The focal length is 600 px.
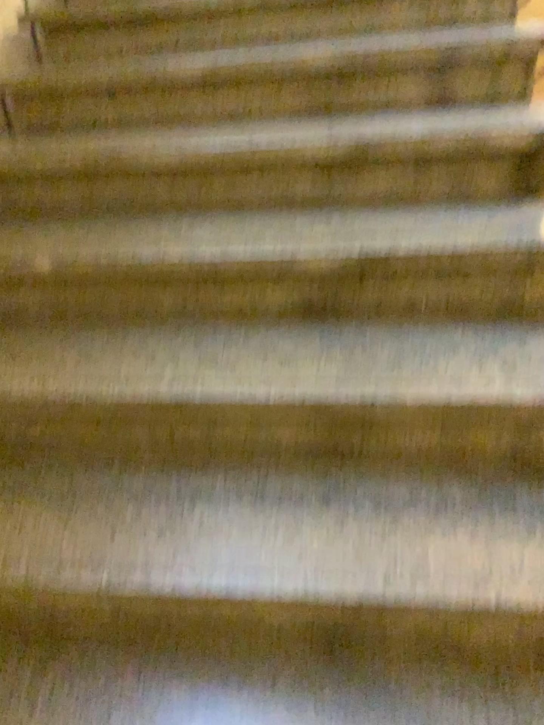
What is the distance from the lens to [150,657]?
3.46 ft

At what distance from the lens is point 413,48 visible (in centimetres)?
181

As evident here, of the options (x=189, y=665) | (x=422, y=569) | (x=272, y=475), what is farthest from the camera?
(x=272, y=475)

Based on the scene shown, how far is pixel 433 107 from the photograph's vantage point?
167cm

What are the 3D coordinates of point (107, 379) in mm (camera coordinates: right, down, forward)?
(-337, 51, 1241)

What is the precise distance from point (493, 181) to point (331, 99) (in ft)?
1.84

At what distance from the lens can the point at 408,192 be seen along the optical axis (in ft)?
4.85

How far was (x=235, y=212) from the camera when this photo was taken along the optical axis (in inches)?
61.9

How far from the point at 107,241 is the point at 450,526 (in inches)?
40.7

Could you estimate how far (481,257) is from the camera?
4.11ft

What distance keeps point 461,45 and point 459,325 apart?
970mm

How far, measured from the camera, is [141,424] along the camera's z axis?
48.8 inches

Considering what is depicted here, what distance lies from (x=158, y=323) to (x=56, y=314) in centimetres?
27

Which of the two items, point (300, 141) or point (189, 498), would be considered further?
point (300, 141)

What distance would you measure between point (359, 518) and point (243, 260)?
0.61 metres

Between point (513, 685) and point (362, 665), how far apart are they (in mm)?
239

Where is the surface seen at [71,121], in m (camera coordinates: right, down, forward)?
(-0.61, -0.71, 1.82)

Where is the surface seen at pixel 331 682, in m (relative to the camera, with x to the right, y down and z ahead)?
(0.10, 0.54, 0.99)

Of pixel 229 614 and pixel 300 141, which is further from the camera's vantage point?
pixel 300 141

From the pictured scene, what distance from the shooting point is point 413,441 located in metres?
1.17

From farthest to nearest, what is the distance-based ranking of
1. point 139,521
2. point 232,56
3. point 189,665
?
point 232,56
point 139,521
point 189,665

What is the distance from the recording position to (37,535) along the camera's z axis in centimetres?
111
